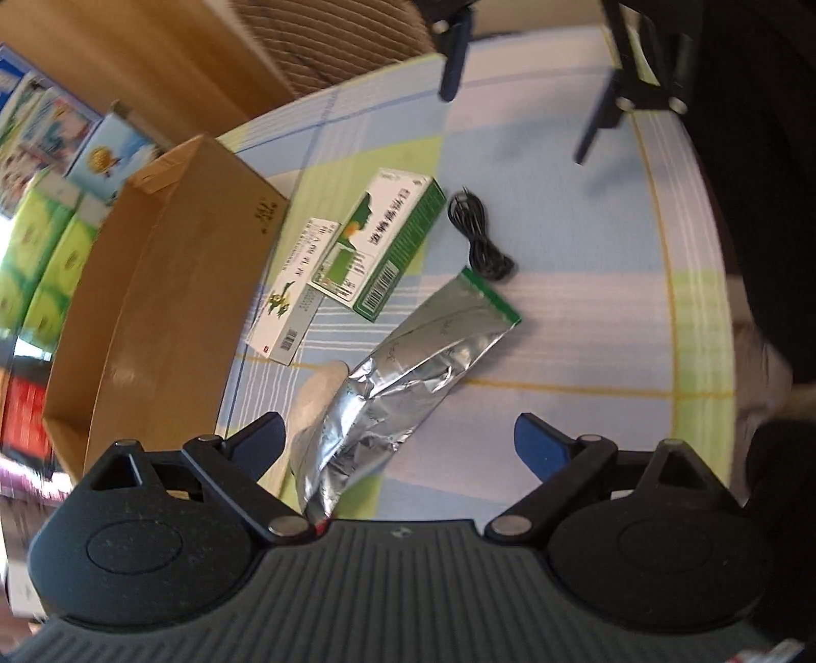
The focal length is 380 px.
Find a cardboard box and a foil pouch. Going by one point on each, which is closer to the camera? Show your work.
Cardboard box: pixel (276, 334), depth: about 29.4 cm
Foil pouch: pixel (398, 385), depth: about 19.4 cm
Compare the depths: 19.4 < 29.4
Closer to the camera: foil pouch
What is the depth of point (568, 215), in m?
0.24
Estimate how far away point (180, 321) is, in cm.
28.4
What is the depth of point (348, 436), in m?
0.19
